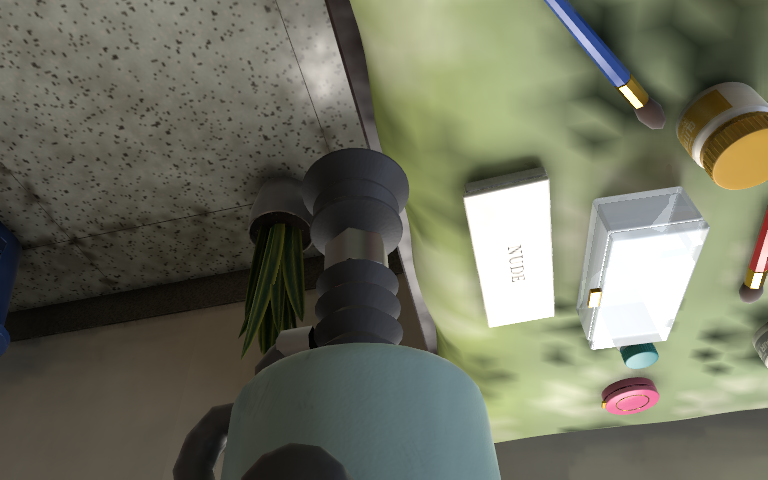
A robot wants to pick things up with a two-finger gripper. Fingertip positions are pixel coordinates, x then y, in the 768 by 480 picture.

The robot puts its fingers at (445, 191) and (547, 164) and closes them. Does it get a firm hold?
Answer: No

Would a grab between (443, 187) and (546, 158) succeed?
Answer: No

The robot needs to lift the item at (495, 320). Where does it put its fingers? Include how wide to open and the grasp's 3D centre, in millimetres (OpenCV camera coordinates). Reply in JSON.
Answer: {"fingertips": [[466, 261], [557, 243]], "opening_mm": 90, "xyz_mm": [126, 13, 527]}

